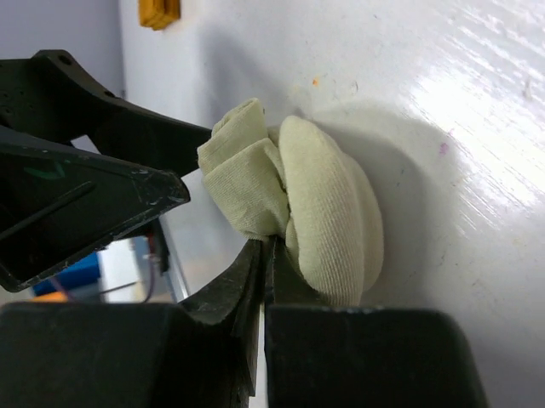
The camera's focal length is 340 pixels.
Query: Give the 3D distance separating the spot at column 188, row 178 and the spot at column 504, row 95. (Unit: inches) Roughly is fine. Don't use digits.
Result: eleven inches
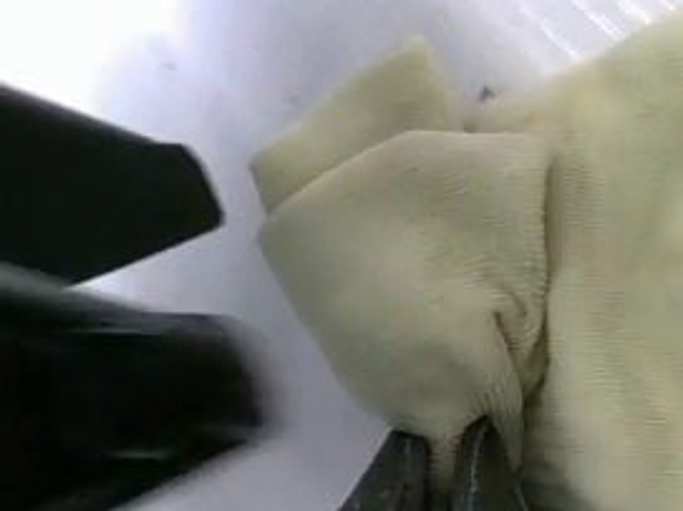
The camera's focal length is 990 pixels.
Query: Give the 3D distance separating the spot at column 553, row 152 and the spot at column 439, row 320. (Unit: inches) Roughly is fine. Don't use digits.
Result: one inch
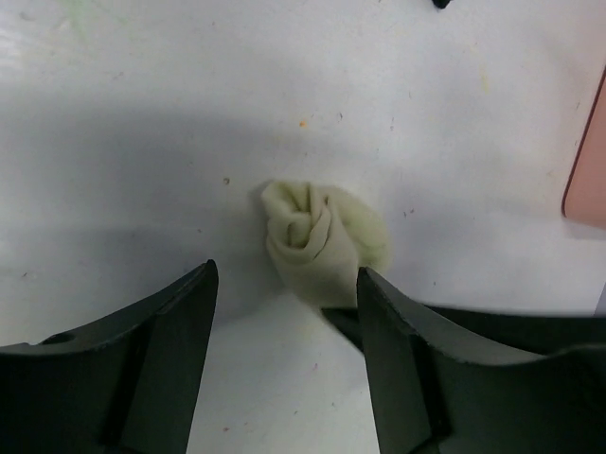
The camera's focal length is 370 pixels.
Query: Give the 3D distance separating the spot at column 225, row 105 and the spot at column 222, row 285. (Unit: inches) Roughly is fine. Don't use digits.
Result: three inches
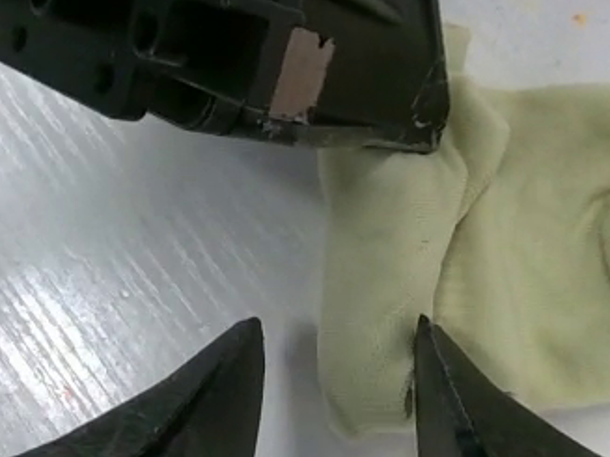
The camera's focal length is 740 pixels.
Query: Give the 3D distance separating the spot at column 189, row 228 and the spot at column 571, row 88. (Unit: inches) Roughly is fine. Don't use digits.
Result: four inches
